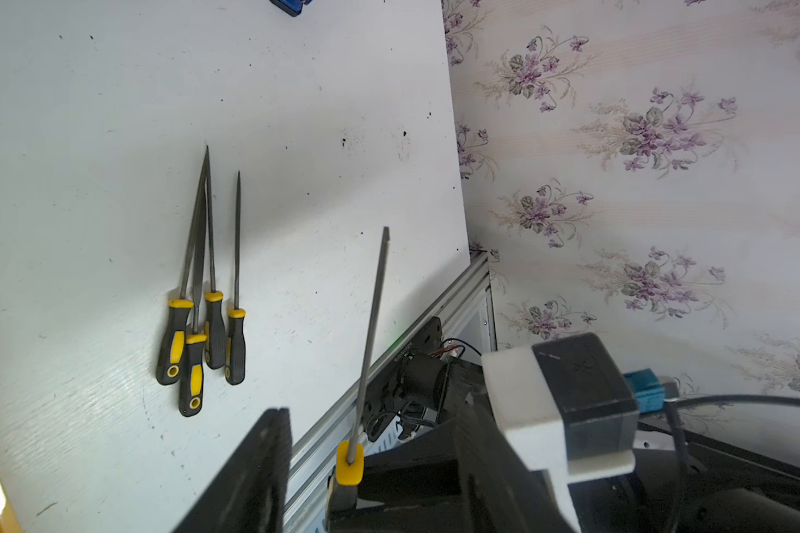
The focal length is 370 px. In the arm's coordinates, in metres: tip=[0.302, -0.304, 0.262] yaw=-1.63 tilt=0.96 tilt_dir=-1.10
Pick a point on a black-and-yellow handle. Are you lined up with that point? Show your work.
Black-and-yellow handle: at (237, 340)
Going straight down, the gripper lands at: (94, 284)
Error right in the image ≈ 0.098 m
Error up in the image ≈ -0.062 m
Image right, in the arm's axes = (cos(yaw), sin(yaw)) = (cos(-1.63), sin(-1.63)) = (-0.059, -0.998)
Image up, in the arm's axes = (-sin(yaw), cos(yaw)) = (0.998, -0.059)
Move = error right × image right + error up × image up = 0.098 × (-0.059, -0.998) + (-0.062) × (0.998, -0.059) = (-0.068, -0.094) m
Target = tip + move = (0.302, -0.304) + (-0.068, -0.094) = (0.234, -0.398) m
Length of the move = √((-0.068)² + (-0.094)²) = 0.116 m
Lined up (within 0.02 m)? 0.116 ≥ 0.02, so no
